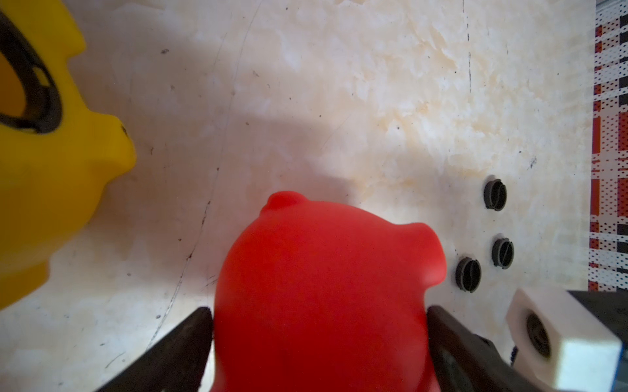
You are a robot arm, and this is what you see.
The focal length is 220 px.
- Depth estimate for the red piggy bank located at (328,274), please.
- 7.7 centimetres.
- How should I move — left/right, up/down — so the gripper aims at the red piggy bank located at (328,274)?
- Right: 0.4 centimetres / up: 3.0 centimetres.
